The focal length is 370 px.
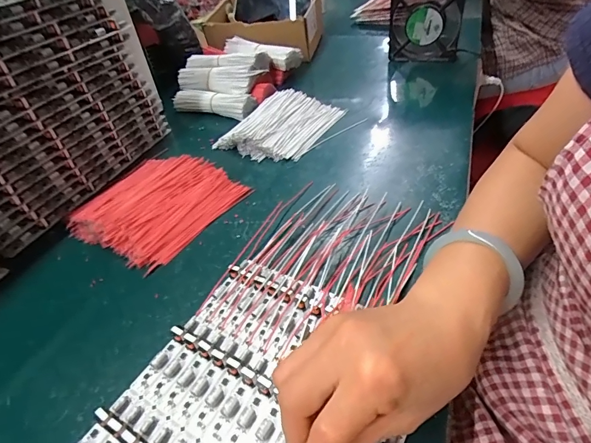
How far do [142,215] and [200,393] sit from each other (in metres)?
0.21

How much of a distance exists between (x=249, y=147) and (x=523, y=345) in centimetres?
38.8

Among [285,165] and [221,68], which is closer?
[285,165]

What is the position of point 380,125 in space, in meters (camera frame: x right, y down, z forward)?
(0.126, -0.142, 0.553)

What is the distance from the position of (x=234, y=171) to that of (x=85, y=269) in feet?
0.70

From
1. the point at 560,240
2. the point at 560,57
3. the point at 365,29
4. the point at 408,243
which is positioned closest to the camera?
the point at 560,240

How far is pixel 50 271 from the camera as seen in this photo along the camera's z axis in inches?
15.48

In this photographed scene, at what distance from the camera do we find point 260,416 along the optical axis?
261mm

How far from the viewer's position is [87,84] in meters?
0.45

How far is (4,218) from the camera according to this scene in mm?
397

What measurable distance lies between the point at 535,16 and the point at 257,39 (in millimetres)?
804

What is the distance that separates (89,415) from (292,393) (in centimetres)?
17.3

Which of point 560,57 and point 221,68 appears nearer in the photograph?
point 221,68

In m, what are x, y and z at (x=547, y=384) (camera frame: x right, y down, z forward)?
(0.188, 0.121, 0.277)

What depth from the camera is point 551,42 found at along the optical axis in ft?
3.27

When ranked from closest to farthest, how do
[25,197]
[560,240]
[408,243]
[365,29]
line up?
[560,240]
[408,243]
[25,197]
[365,29]

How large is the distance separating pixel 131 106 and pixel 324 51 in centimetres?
45.4

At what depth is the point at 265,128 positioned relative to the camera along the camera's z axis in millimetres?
531

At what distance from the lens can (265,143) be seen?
51.6cm

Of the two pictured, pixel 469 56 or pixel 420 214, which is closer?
pixel 420 214

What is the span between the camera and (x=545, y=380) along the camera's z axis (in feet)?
0.92

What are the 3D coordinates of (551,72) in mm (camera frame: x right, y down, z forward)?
(712, -413, 1037)

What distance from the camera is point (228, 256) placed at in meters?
0.39
